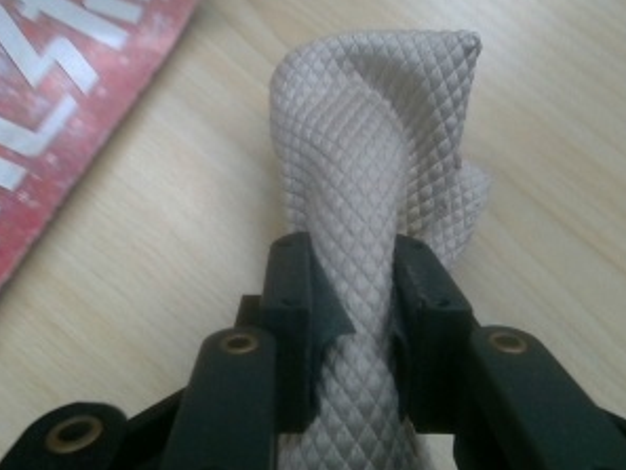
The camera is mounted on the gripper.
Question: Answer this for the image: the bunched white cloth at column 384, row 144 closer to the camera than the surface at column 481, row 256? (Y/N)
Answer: Y

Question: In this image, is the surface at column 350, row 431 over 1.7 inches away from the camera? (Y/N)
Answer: Y

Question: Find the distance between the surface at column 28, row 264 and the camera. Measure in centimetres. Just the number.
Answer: 12.5

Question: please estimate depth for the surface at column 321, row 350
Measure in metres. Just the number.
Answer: 0.079

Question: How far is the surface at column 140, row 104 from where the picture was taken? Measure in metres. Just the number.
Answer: 0.147

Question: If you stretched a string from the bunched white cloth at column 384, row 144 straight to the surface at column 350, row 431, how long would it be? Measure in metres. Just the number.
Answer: 0.057

